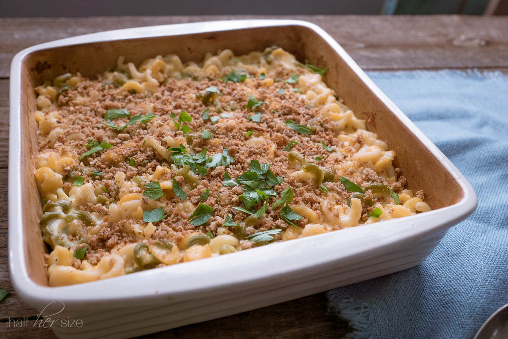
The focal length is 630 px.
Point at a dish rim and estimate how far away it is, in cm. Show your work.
Pixel: (221, 264)
Edge pixels: (11, 208), (473, 208)
Apparent size = 473 − 11 = 462 px
Actual size ≈ 23.6 cm
Depth = focal length × actual size / apparent size = 630 × 23.6 / 462 = 32.2 cm
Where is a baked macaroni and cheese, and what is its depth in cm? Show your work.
Pixel: (202, 162)
Edge pixels: (34, 174), (391, 150)
Apparent size = √((391 − 34)² + (174 − 150)²) = 358 px
Actual size ≈ 23.6 cm
Depth = focal length × actual size / apparent size = 630 × 23.6 / 358 = 41.5 cm
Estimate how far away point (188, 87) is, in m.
0.490
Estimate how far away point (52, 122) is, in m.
0.438
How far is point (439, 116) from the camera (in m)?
0.533
